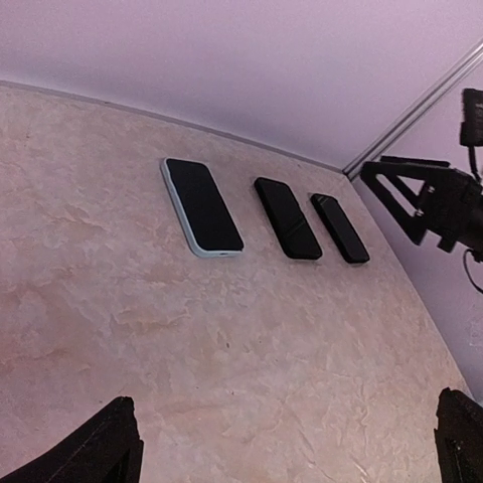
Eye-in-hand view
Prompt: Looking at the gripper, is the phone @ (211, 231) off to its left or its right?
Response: Going by the photo, left.

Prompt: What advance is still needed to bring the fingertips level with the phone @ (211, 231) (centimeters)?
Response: Still 31.3 centimeters.

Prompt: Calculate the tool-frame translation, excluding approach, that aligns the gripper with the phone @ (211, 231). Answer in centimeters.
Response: The gripper should go 8.3 centimeters to the left and 8.3 centimeters down.

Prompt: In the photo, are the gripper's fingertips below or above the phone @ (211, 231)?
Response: In the photo, the gripper's fingertips are below the phone @ (211, 231).

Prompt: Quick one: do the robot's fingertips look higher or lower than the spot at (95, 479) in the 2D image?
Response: The robot's fingertips are higher in the 2D image.

